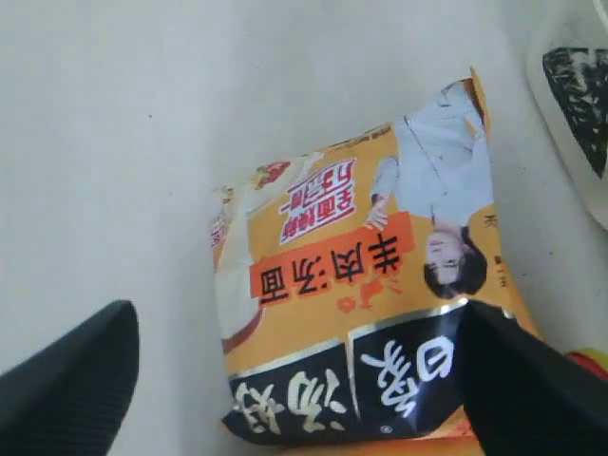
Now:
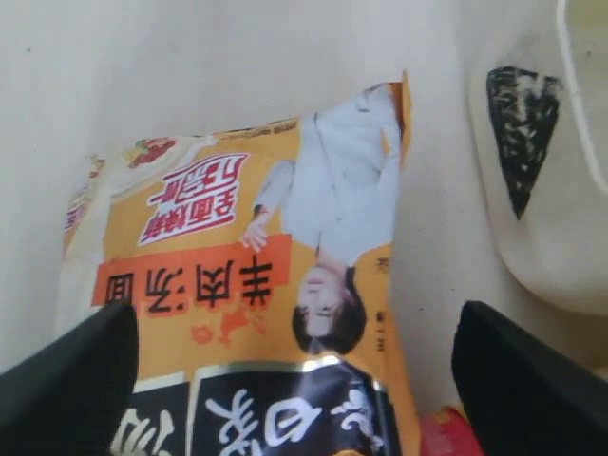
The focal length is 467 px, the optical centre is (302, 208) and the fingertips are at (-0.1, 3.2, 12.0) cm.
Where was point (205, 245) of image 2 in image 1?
[335, 234]
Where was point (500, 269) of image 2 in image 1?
[591, 224]
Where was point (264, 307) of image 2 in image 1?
[396, 272]
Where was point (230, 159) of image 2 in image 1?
[341, 165]
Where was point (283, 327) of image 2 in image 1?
[416, 283]
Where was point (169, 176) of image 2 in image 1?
[292, 188]
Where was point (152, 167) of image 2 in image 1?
[276, 185]
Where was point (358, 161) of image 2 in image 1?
[450, 145]
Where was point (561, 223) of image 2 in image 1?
out of view
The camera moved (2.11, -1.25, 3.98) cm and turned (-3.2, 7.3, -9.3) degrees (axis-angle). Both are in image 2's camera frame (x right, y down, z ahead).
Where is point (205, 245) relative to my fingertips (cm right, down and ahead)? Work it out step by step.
Same point in image 1: (335, 234)
Lens distortion: small
With the camera's turn undone = (335, 234) rotated by (3.2, -7.3, 9.3) degrees = (273, 208)
Parallax in x = 273 - 205 = 68 px
Pixels from centre = 273 - 302 = -29 px
Depth = (focal length · move right - pixels from centre · move ahead) / parallax = (467 · 2.11 - (-29) · 3.98) / 68 = (985.37 - (-115.42)) / 68 = 1100.79 / 68 = 16.2 cm
Right of the camera = (x - centre x) · depth / focal length = (205 - 302) · 16.2 / 467 = -3.4 cm
Down from the camera = (y - centre y) · depth / focal length = (245 - 208) · 16.2 / 467 = 1.3 cm
Offset = (right, down, depth) - fingertips = (-3.4, 1.3, 16.2) - (-0.1, 3.2, 12.0) = (-3.3, -1.9, 4.2) cm
Is that point where the fingertips would close? no
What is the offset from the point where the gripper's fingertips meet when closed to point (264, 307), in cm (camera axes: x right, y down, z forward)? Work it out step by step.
Same point in image 1: (396, 272)
Lens distortion: small
With the camera's turn undone = (396, 272) rotated by (3.2, -7.3, 9.3) degrees = (326, 254)
Parallax in x = 326 - 264 = 62 px
Pixels from centre = 326 - 302 = 24 px
Depth = (focal length · move right - pixels from centre · move ahead) / parallax = (467 · 2.11 - 24 · 3.98) / 62 = (985.37 - 95.52) / 62 = 889.85 / 62 = 14.4 cm
Right of the camera = (x - centre x) · depth / focal length = (264 - 302) · 14.4 / 467 = -1.2 cm
Down from the camera = (y - centre y) · depth / focal length = (307 - 208) · 14.4 / 467 = 3.1 cm
Offset = (right, down, depth) - fingertips = (-1.2, 3.1, 14.4) - (-0.1, 3.2, 12.0) = (-1.1, -0.1, 2.4) cm
Is that point where the fingertips would close? no
